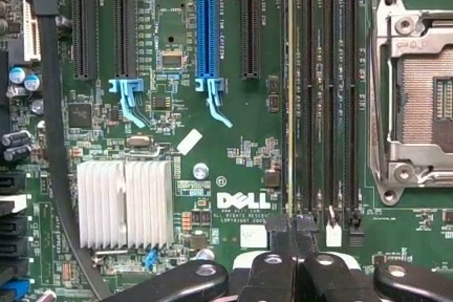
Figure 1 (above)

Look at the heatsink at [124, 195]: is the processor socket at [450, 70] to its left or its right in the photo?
right
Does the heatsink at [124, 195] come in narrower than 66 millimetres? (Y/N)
Y
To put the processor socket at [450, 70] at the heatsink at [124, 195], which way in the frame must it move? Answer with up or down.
down
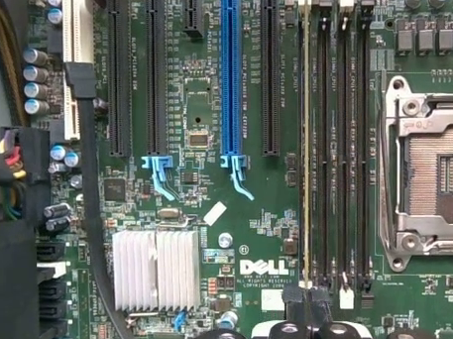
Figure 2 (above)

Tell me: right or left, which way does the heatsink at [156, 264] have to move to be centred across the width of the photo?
right
